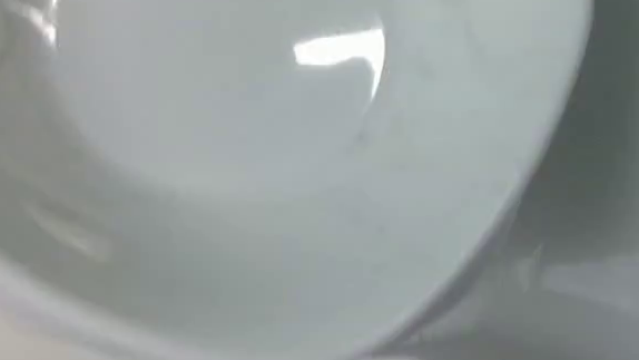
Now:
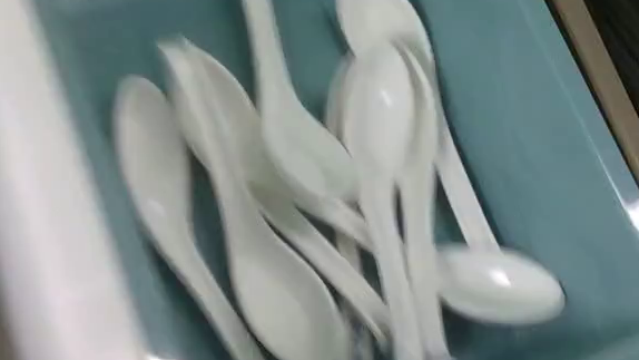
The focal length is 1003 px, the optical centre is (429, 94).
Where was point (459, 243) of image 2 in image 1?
out of view
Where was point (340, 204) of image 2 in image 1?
out of view
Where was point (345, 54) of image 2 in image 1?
out of view
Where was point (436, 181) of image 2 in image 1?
out of view
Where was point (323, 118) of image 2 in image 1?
out of view
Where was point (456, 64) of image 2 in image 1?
out of view
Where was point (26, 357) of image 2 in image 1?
out of view
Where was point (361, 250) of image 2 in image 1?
out of view
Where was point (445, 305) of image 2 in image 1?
out of view
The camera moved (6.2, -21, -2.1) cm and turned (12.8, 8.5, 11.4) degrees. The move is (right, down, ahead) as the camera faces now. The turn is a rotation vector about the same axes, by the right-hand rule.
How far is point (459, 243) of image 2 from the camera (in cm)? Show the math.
In image 1: out of view, so can't triangulate
Estimated depth: about 48.6 cm
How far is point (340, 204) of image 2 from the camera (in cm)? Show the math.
In image 1: out of view, so can't triangulate
Estimated depth: about 45.8 cm
